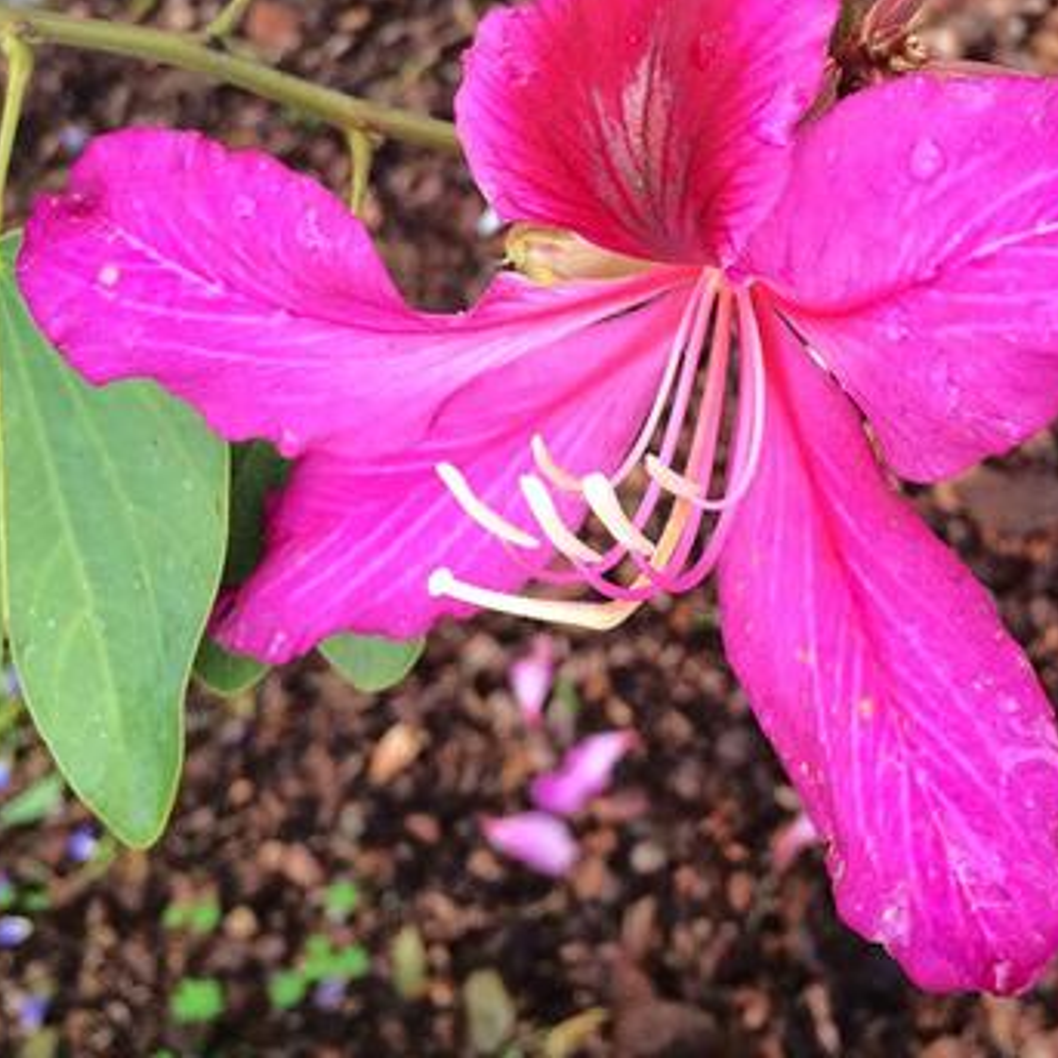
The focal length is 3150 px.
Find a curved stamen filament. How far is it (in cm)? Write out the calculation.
Location: (658, 485)
Edge pixels: (522, 612), (760, 337)
Span in the image = √((760 - 522)² + (612 - 337)²) = 364 px
Physical span ≈ 3.6 cm
Depth = focal length · physical span / span in the image = 3150 · 3.6 / 364 = 31.2 cm
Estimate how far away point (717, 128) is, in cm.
28.5
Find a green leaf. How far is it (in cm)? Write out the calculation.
Location: (242, 559)
Edge pixels: (223, 695), (260, 442)
Span in the image = √((260 - 223)² + (695 - 442)²) = 256 px
Physical span ≈ 2.8 cm
Depth = focal length · physical span / span in the image = 3150 · 2.8 / 256 = 34.5 cm
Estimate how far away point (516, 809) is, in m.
0.537
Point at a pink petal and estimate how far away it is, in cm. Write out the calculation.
Location: (896, 701)
Edge pixels: (766, 313), (1007, 985)
Span in the image = √((1007 - 766)² + (985 - 313)²) = 714 px
Physical span ≈ 6.8 cm
Depth = focal length · physical span / span in the image = 3150 · 6.8 / 714 = 30.0 cm
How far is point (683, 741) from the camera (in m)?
0.531
